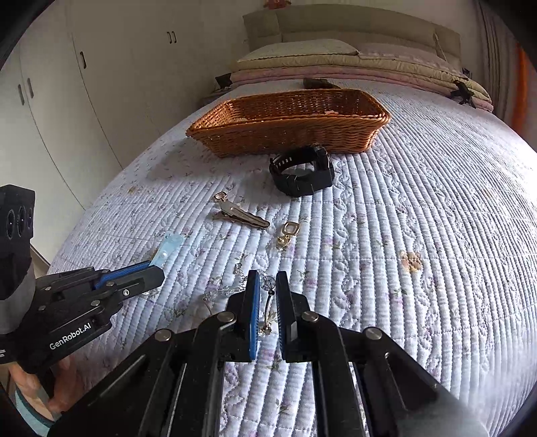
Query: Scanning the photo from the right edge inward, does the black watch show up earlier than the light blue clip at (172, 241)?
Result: yes
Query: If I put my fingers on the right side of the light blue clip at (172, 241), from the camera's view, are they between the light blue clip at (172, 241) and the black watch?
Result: yes
